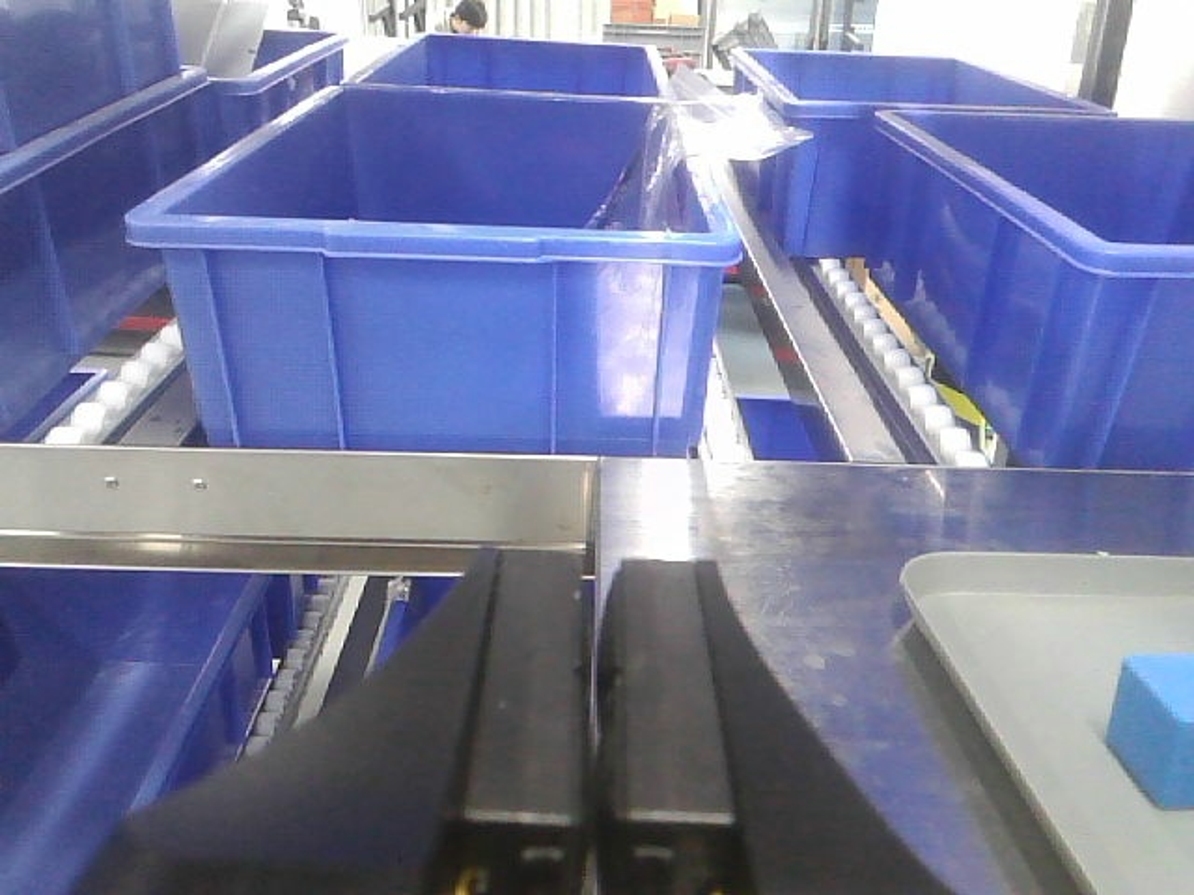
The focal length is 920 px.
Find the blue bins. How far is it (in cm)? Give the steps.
Position in the image: (431, 317)
Edges: (167, 262), (721, 277)
Apparent size = √((721 − 167)² + (277 − 262)²) = 554 px
Actual size ≈ 31.8 cm
Distance from the camera = focal length × actual size / apparent size = 920 × 31.8 / 554 = 52.8 cm
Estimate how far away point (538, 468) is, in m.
0.572
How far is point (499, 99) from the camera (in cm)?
93.1
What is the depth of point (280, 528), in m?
0.604
